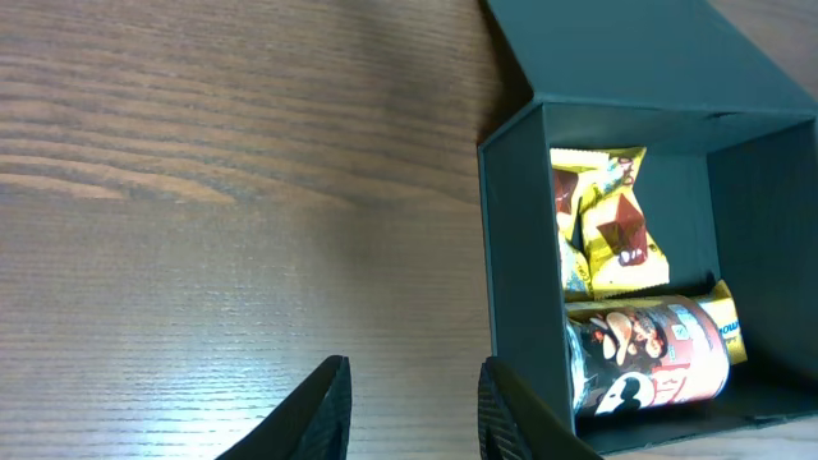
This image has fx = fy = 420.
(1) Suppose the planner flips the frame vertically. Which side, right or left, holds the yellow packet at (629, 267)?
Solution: right
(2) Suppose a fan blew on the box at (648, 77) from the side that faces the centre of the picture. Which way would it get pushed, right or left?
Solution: right
